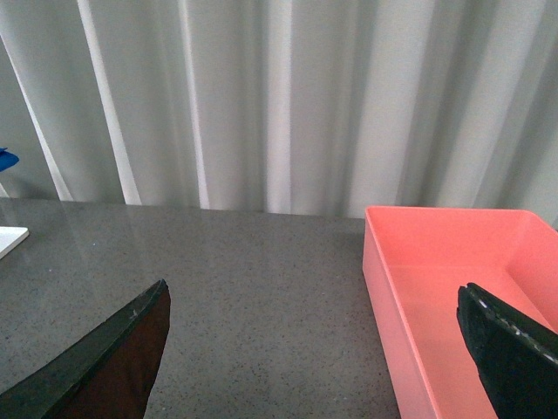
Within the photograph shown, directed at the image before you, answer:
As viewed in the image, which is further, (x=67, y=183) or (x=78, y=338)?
(x=67, y=183)

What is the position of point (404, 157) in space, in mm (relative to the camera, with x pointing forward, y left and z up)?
(602, -218, 98)

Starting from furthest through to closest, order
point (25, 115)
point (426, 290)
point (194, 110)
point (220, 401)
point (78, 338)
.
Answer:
point (25, 115)
point (194, 110)
point (426, 290)
point (78, 338)
point (220, 401)

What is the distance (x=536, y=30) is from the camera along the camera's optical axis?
1.572 ft

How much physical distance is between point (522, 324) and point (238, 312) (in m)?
0.413

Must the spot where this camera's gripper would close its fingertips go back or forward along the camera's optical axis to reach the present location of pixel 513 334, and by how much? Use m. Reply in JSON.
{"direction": "back", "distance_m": 0.023}

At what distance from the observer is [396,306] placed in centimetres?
34.5

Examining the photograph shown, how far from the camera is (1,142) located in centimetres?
68.5

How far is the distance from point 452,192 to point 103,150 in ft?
2.230

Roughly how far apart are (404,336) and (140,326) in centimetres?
29.2

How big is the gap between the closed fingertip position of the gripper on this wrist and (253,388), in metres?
0.317

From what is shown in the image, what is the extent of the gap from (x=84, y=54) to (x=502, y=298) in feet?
2.471

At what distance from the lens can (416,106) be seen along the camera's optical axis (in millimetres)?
556

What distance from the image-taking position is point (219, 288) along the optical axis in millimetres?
500

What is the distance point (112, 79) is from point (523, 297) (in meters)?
0.713

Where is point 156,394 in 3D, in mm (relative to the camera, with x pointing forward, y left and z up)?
(364, 130, -191)

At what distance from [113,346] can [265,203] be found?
634 mm

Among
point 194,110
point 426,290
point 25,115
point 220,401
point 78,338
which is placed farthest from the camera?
point 25,115

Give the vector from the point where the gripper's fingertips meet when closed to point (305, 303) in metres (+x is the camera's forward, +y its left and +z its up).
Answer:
(0.375, -0.028, -0.100)

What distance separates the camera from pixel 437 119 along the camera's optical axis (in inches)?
23.62

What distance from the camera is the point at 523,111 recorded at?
558 millimetres

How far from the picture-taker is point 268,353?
407 mm

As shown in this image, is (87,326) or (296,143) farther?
(296,143)

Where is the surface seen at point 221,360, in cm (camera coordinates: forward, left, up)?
(40.0, 6.6, -16.9)

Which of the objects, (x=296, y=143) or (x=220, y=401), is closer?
(x=220, y=401)

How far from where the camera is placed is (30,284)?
0.511 meters

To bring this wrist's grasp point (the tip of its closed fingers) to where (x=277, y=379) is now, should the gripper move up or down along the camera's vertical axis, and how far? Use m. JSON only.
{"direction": "down", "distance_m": 0.159}
